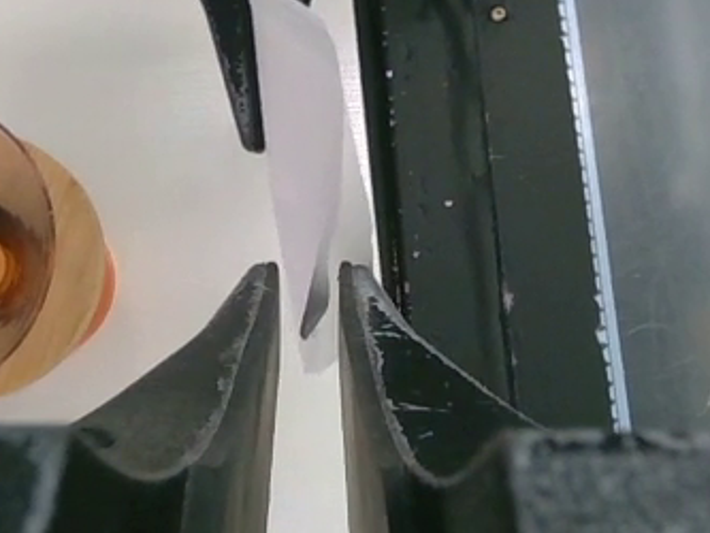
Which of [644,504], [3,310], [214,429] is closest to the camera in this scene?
[644,504]

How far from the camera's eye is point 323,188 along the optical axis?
0.502 feet

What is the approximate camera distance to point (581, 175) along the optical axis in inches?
20.85

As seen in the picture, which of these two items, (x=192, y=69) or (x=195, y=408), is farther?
(x=192, y=69)

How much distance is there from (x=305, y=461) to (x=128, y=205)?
0.609ft

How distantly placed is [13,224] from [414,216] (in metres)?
0.243

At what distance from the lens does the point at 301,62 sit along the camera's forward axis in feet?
0.480

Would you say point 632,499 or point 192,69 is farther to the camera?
point 192,69

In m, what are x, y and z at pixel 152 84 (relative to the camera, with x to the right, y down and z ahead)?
(-0.127, -0.114, 0.509)

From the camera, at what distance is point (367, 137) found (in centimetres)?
52.4

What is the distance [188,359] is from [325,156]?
61 mm

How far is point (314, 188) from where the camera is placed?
0.505 feet

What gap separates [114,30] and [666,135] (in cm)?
36.0

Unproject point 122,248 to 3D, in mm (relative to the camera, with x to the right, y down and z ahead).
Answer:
(-141, -11, 499)

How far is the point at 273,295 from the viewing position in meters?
0.129

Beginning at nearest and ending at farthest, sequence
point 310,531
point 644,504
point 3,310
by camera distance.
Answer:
point 644,504 < point 3,310 < point 310,531

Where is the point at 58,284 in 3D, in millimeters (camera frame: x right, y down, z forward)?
(-130, 8, 361)

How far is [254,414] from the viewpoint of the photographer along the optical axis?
3.64 inches

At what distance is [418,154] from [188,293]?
0.543 feet

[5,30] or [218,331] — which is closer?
[218,331]

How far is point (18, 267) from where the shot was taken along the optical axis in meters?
0.374

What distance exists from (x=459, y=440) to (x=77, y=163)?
1.530ft

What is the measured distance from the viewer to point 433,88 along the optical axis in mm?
526
